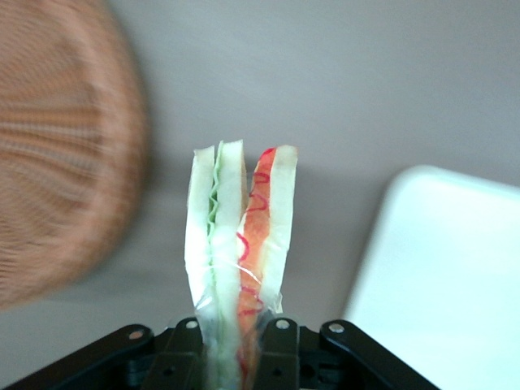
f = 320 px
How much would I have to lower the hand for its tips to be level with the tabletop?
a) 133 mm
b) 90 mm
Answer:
a
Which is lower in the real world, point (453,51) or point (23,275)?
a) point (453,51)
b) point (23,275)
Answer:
a
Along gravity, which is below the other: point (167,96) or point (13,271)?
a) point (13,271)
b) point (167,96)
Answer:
b
